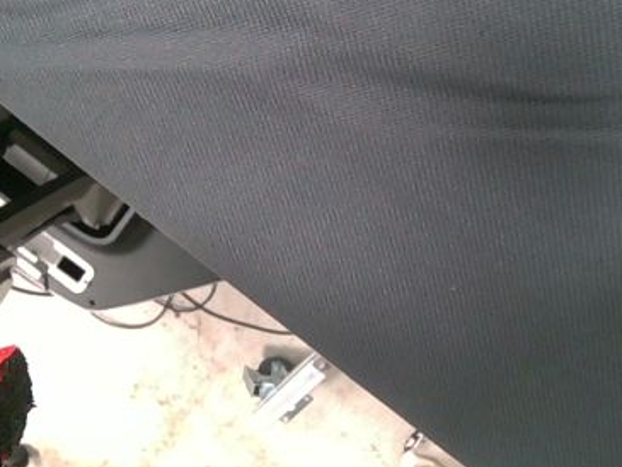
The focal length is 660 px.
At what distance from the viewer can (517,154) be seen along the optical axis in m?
0.14

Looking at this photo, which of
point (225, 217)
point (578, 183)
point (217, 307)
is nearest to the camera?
point (578, 183)

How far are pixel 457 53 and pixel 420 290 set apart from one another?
5.6 cm

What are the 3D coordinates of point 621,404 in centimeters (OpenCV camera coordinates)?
(7.4, 4.1, 15.9)

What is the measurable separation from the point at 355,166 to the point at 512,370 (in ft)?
0.21

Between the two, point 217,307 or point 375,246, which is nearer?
point 375,246

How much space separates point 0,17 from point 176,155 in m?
0.05

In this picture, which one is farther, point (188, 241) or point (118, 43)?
point (188, 241)

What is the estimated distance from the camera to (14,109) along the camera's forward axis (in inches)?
6.11

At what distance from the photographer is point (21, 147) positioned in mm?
697

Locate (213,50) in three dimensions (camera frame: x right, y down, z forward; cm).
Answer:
(-2.1, -3.9, 13.8)

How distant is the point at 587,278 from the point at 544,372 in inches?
1.08

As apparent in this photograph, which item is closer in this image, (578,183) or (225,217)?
(578,183)

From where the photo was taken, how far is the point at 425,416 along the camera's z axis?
0.569 feet

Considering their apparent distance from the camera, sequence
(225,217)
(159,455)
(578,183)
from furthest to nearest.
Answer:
(159,455)
(225,217)
(578,183)

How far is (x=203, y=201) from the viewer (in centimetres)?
15.6

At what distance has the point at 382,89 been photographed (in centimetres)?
13.5

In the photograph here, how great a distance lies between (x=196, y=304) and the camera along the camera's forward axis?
1342mm

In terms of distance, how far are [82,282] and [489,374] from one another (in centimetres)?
85.2

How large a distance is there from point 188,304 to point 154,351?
6.92 inches

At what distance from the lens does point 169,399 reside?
150.1cm

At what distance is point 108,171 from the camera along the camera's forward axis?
0.515 ft

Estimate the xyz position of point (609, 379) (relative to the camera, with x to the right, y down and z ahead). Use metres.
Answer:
(0.070, 0.034, 0.157)
